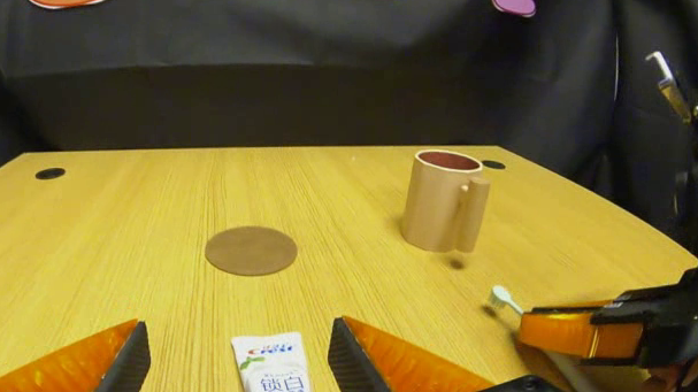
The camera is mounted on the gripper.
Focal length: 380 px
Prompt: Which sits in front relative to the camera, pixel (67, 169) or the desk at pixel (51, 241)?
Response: the desk at pixel (51, 241)

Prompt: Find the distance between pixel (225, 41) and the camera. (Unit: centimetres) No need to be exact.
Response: ~56 cm

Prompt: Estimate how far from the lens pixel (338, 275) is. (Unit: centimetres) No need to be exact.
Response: ~33 cm

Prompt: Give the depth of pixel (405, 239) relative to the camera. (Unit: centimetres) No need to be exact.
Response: ~40 cm

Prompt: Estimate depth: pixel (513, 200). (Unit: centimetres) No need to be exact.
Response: ~55 cm

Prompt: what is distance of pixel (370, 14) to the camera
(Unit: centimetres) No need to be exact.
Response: ~61 cm

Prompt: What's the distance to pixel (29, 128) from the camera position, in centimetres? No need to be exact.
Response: ~48 cm

